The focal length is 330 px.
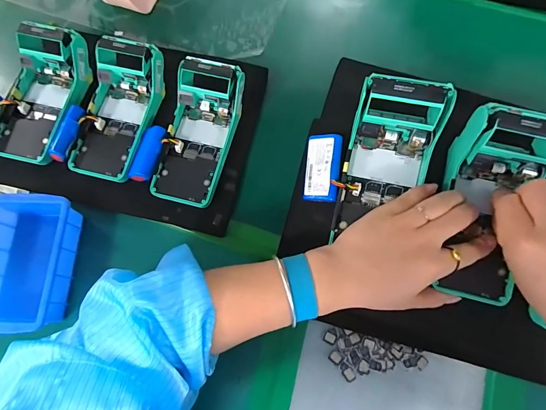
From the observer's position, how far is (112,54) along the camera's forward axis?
41.2 centimetres

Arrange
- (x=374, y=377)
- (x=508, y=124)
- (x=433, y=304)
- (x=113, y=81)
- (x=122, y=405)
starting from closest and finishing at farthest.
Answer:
1. (x=122, y=405)
2. (x=508, y=124)
3. (x=433, y=304)
4. (x=374, y=377)
5. (x=113, y=81)

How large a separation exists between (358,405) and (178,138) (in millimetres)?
366

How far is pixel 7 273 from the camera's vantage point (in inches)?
14.63

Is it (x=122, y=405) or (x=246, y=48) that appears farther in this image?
(x=246, y=48)

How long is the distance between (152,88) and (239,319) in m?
0.301

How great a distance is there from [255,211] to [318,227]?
3.46 inches

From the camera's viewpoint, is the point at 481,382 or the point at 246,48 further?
the point at 246,48

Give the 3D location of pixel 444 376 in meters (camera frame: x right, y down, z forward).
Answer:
(0.186, 0.186, 0.360)

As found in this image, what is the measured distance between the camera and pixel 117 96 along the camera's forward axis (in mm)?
418

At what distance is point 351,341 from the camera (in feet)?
1.204

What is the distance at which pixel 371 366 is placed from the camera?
0.360m

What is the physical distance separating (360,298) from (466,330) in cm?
15.3

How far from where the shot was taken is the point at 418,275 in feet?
0.915

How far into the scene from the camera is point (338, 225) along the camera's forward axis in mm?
326

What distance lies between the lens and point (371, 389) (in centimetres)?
35.4

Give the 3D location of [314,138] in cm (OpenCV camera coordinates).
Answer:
(4.2, -6.9, 33.5)

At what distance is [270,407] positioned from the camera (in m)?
0.348

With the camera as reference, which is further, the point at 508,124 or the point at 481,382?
the point at 481,382

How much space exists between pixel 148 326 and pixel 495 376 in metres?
0.375

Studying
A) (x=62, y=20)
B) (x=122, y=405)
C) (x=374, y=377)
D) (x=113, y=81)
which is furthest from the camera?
(x=62, y=20)

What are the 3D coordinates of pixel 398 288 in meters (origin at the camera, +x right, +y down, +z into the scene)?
(0.107, 0.071, 0.282)
